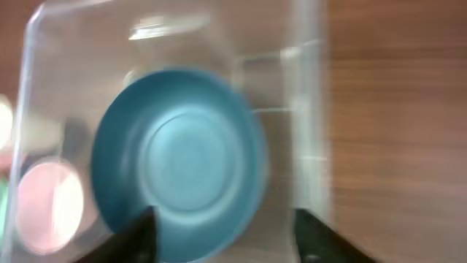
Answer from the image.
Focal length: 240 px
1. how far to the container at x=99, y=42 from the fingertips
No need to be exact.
0.40 m, roughly.
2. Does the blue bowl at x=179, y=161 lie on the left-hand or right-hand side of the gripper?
It's left for the blue bowl at x=179, y=161.
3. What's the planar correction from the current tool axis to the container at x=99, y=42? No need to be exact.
Aligning the claw with the container at x=99, y=42 in the tool frame takes 0.22 m to the left and 0.04 m up.
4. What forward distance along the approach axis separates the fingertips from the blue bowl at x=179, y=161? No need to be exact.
Roughly 0.19 m.
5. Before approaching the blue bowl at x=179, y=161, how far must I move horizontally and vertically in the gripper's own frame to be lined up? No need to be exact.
You'd move 0.07 m to the left and 0.09 m down.
